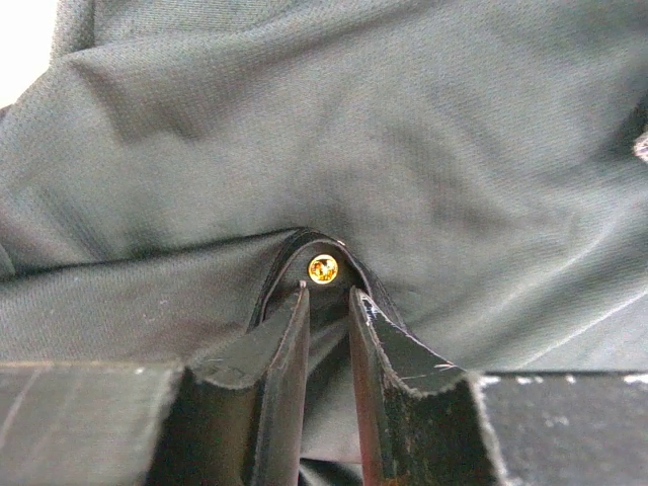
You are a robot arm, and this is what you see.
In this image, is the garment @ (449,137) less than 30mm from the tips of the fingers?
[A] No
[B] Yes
A
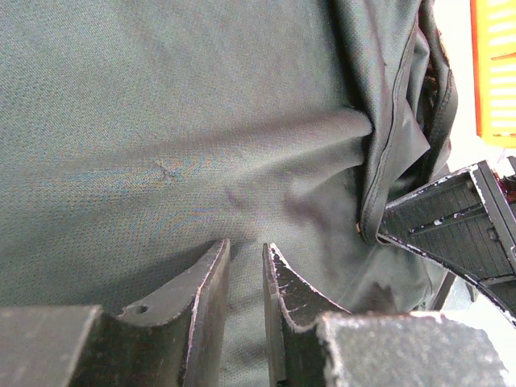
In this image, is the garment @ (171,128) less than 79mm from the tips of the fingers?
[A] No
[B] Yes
B
